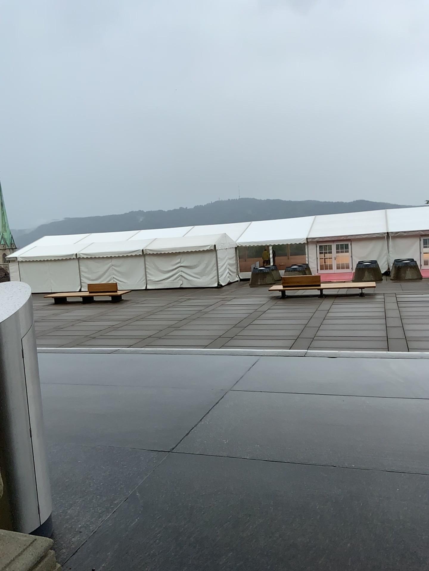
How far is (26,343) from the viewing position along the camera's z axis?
89.1 inches

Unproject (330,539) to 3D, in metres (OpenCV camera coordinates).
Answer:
(0.53, 1.19, 2.21)

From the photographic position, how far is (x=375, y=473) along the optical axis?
2812 mm

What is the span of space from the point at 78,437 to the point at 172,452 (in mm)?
824

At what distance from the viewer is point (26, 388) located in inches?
87.5

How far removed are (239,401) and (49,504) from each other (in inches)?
81.1

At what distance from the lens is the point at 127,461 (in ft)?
10.3

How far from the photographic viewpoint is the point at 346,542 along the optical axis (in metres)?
2.19

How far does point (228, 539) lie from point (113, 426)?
1731 mm

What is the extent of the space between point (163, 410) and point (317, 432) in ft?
4.31

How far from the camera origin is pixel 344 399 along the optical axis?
410 cm

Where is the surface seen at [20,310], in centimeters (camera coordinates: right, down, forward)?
(-91, 12, 223)

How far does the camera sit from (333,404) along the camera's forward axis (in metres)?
4.01

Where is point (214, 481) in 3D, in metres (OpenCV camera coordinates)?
(-0.01, 1.17, 2.81)

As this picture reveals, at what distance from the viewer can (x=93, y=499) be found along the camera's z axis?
2.69 metres

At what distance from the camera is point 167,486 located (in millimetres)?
2789
